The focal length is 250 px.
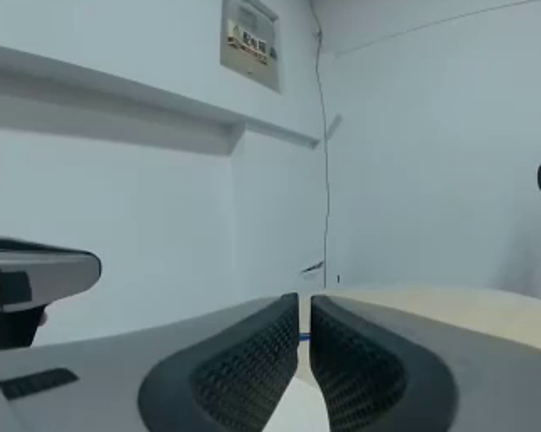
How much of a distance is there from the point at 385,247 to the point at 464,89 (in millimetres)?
1145

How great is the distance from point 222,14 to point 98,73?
0.738 m

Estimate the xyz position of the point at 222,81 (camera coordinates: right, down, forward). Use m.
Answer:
(-0.219, -0.567, 0.988)

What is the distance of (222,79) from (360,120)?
3.381 feet

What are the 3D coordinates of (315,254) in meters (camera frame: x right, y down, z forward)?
(0.284, 0.255, 1.640)

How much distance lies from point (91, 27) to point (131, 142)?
16.38 inches

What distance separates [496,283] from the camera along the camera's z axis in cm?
118.4

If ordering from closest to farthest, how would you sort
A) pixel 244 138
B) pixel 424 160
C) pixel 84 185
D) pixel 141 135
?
pixel 84 185 → pixel 141 135 → pixel 244 138 → pixel 424 160

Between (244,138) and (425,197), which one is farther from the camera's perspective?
(425,197)

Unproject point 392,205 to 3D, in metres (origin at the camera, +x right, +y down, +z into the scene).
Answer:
(0.788, -0.047, 1.535)

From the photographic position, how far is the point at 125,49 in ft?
2.184

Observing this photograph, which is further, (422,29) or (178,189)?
(422,29)

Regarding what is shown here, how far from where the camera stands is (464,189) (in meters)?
1.247

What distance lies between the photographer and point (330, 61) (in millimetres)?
1638

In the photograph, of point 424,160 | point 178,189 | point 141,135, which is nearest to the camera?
point 141,135

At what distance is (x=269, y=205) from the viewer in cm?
132.6

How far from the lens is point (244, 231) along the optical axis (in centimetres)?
125.5

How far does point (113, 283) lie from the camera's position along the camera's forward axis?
83.2 cm

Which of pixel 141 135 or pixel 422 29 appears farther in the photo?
pixel 422 29

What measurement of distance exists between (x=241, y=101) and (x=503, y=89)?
5.000 feet

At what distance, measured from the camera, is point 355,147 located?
1633mm

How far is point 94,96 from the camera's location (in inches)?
29.52

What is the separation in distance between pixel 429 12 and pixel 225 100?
5.009 feet
